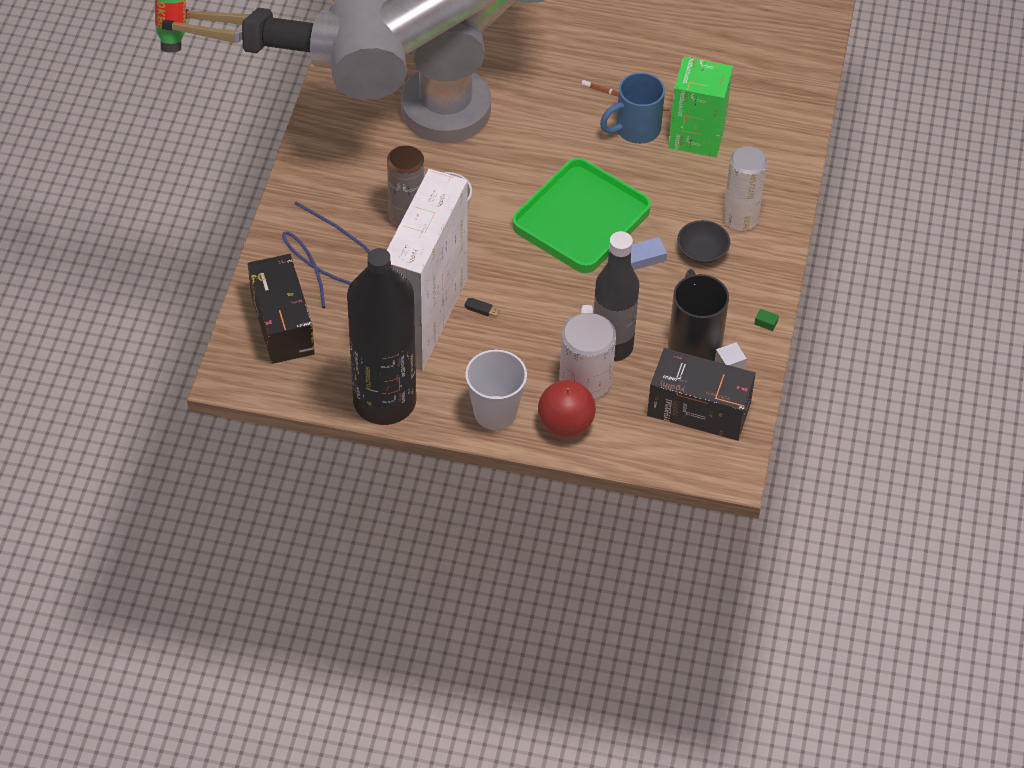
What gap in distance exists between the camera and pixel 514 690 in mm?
3949

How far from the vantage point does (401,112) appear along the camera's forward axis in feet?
12.195

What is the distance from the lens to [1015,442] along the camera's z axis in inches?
167.56

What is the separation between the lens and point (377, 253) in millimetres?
3160

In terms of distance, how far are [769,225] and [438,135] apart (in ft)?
1.679

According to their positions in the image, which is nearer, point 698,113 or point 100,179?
point 698,113

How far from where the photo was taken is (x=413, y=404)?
338.9cm

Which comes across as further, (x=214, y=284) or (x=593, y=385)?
(x=214, y=284)

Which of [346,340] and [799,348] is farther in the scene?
[799,348]

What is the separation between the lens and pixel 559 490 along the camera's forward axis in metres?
4.180

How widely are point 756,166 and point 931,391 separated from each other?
965mm

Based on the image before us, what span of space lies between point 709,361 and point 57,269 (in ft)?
5.077

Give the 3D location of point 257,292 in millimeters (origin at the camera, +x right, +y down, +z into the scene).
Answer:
(-355, -128, 3426)

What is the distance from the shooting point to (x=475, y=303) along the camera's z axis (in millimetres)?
3497

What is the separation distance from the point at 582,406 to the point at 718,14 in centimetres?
84.5

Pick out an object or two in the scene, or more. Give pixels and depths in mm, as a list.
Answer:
- plug [481,307]: 3493 mm
- tray [580,214]: 3609 mm

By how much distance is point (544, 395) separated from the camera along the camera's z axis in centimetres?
334.2

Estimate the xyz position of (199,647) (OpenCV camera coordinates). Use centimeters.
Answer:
(-50.7, 42.7, 398.5)
